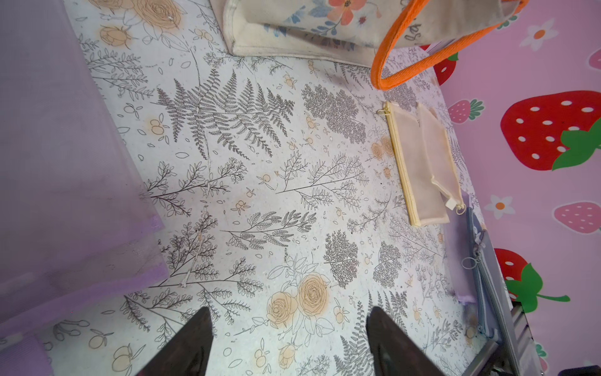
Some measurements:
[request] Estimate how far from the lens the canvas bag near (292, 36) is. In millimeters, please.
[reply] 299
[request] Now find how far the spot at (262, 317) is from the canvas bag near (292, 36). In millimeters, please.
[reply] 334
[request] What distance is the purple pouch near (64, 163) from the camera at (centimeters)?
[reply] 15
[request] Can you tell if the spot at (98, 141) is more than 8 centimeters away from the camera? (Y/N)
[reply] Y
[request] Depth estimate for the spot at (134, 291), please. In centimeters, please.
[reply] 15
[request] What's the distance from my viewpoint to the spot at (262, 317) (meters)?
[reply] 0.19
